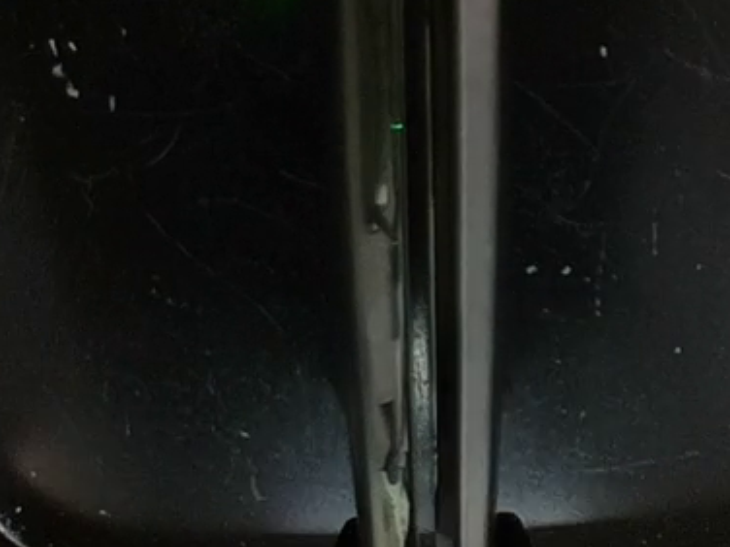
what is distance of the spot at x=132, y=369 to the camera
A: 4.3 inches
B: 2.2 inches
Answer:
A: 4.3 inches
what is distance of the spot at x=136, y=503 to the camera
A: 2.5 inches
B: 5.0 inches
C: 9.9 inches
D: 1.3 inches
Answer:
B: 5.0 inches
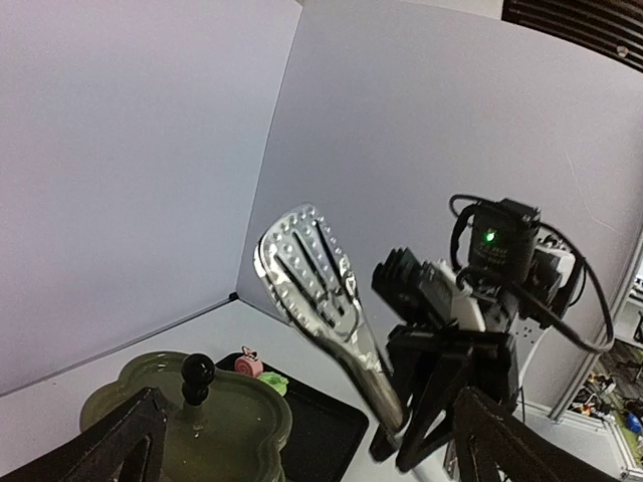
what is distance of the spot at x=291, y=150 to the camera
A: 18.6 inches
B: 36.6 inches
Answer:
B: 36.6 inches
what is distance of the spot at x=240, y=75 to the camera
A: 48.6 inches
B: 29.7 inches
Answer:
B: 29.7 inches
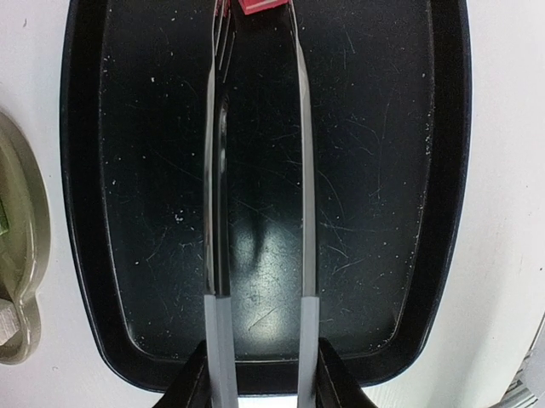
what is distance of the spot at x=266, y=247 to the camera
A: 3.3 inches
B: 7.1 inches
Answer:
B: 7.1 inches
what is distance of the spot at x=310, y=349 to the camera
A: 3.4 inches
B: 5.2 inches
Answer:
A: 3.4 inches
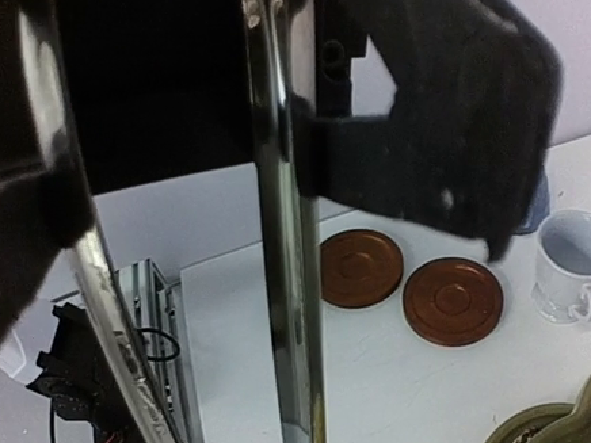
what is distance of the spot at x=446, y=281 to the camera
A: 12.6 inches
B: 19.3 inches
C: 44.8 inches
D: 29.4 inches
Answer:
B: 19.3 inches
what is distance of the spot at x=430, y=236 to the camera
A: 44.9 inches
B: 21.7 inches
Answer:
B: 21.7 inches
